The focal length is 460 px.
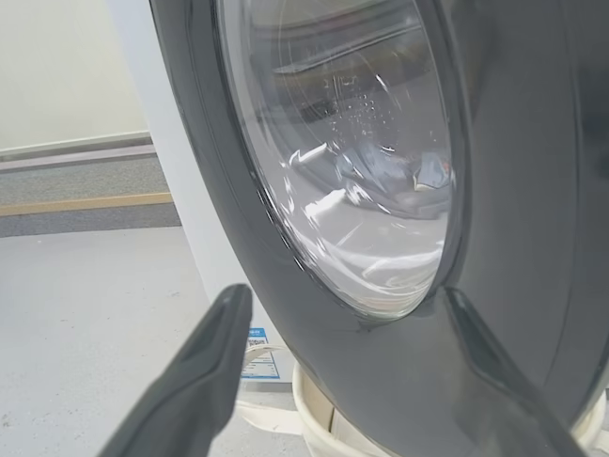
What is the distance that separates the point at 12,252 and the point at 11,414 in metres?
0.784

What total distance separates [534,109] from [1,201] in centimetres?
183.5

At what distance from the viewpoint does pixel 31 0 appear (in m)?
1.527

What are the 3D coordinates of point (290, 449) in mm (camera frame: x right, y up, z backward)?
(-20, -321, -666)

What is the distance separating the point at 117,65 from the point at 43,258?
2.127 ft

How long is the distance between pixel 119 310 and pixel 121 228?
1.527ft

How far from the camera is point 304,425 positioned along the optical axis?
1.435ft

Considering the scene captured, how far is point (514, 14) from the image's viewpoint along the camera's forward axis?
0.335 feet

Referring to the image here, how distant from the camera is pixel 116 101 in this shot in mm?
1654

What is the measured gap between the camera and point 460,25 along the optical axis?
4.54 inches

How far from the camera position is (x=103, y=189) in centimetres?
151.4

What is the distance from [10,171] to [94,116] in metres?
0.433

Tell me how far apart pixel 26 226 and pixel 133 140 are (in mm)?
438

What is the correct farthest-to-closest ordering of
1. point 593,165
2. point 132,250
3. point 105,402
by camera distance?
point 132,250 → point 105,402 → point 593,165

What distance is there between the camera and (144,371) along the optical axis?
2.935ft

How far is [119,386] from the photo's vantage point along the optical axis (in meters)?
0.879

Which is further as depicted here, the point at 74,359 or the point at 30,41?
the point at 30,41

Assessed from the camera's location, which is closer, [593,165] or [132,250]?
[593,165]

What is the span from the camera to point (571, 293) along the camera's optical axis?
0.384 ft

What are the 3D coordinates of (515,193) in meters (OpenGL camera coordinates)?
(0.056, 0.009, -0.120)

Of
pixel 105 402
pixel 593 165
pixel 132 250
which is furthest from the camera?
pixel 132 250

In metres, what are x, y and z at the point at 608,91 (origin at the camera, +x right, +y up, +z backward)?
(0.067, 0.030, -0.096)
